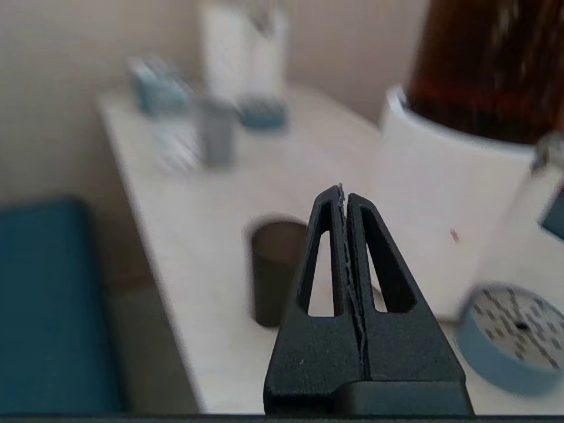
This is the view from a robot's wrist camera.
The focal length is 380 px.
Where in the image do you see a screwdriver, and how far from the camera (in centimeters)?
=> I don't see the screwdriver anywhere in the frame.
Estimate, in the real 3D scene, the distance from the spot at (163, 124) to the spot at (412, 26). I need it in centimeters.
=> roughly 118 cm
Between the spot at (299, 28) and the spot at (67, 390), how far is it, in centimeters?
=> roughly 116 cm
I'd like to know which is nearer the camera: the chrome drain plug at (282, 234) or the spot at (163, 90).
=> There isn't a chrome drain plug in this view.
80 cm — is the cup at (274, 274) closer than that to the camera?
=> yes
